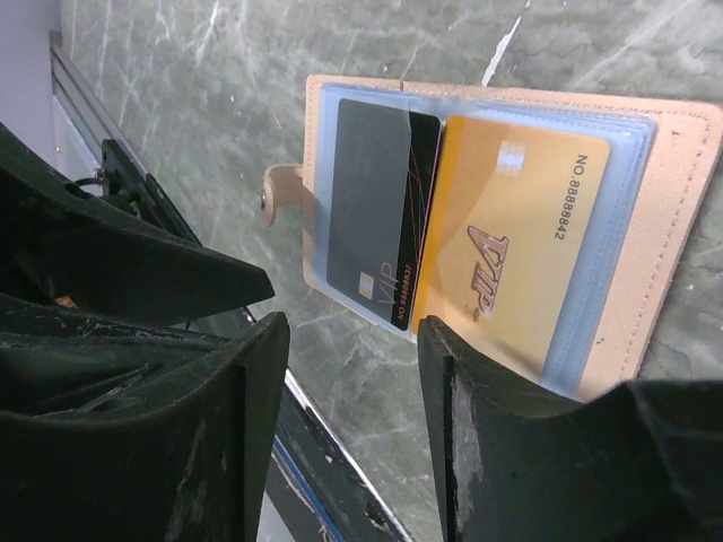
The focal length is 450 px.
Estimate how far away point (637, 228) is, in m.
0.12
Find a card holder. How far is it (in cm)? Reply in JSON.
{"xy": [663, 141], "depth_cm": 11.2}
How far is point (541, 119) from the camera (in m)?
0.13
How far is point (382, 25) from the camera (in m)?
0.17
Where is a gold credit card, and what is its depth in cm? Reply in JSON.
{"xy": [515, 191], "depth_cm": 13.9}
